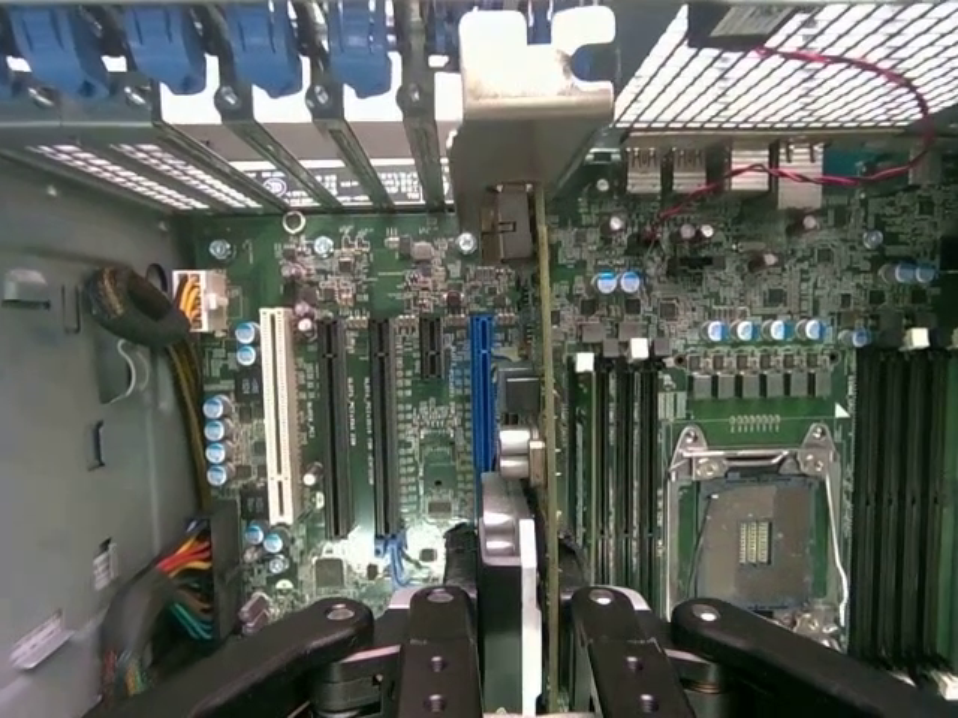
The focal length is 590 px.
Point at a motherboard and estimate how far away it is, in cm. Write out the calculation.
Pixel: (374, 359)
Opposite edges: (212, 406), (942, 416)
Span in the image = √((942 − 212)² + (416 − 406)²) = 730 px
True span ≈ 30.5 cm
Distance from the camera = focal length × true span ÷ span in the image = 590 × 30.5 ÷ 730 = 24.7 cm
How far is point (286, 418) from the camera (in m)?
0.23
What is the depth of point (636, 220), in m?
0.24
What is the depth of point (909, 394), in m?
0.25
